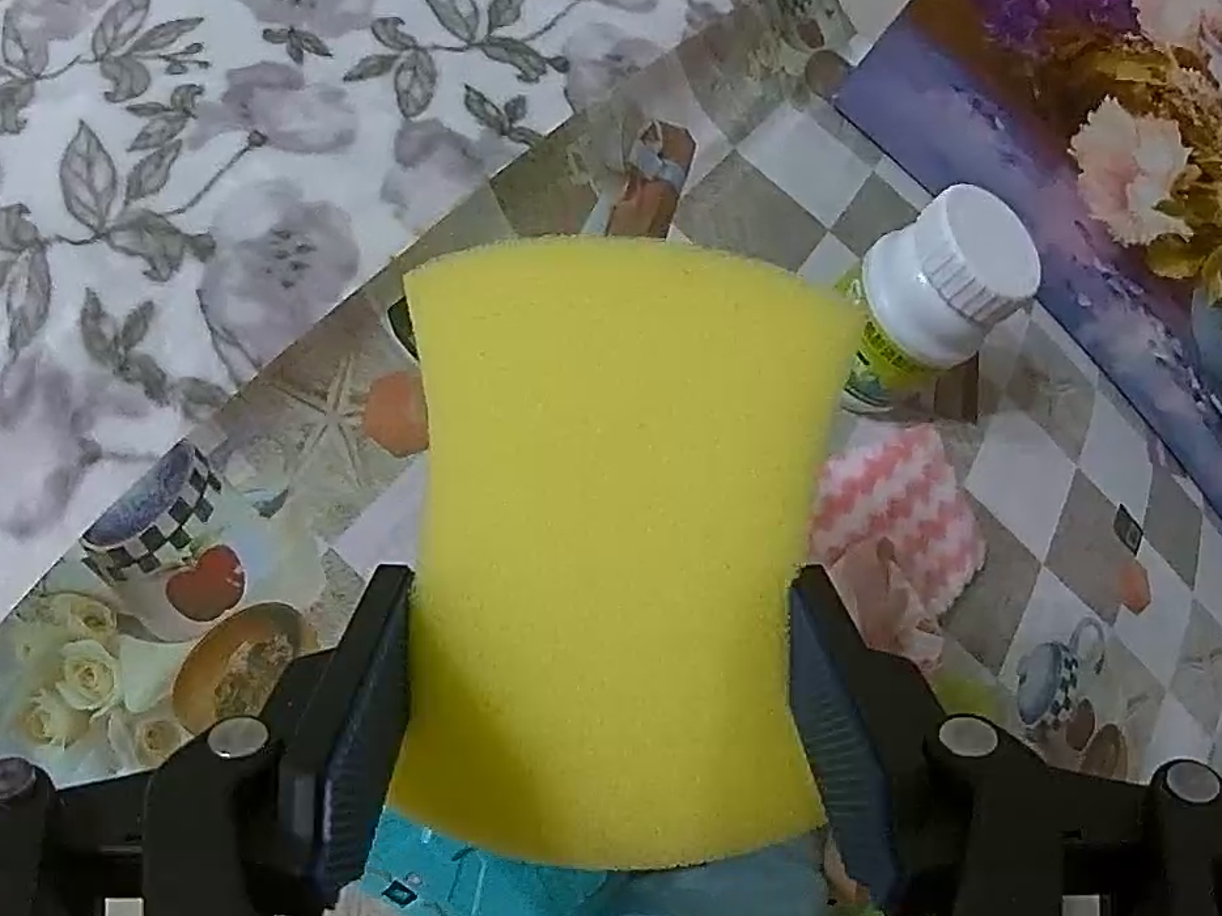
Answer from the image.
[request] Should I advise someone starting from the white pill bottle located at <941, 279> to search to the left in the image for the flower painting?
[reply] no
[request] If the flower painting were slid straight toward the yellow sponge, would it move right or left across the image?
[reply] left
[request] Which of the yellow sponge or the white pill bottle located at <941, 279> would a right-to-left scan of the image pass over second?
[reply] the yellow sponge
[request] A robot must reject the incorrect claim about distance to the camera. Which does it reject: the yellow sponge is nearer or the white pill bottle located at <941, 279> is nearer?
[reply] the white pill bottle is nearer
